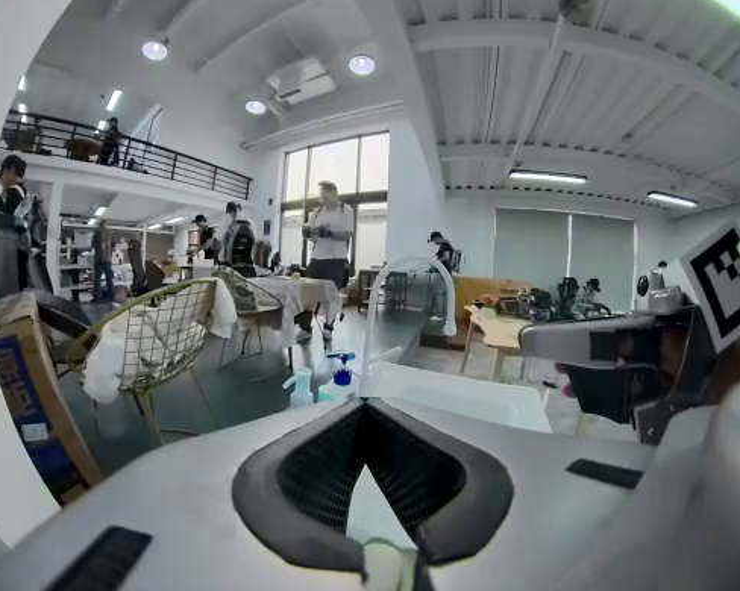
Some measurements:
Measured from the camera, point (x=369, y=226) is 5.27 m away.
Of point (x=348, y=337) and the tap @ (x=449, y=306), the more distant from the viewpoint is point (x=348, y=337).
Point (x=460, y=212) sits 4.40 m from the camera.
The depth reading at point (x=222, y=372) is 1.44 m.
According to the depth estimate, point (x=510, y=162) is 2.57 m from the camera.
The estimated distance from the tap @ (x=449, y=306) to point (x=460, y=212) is 4.58 m.
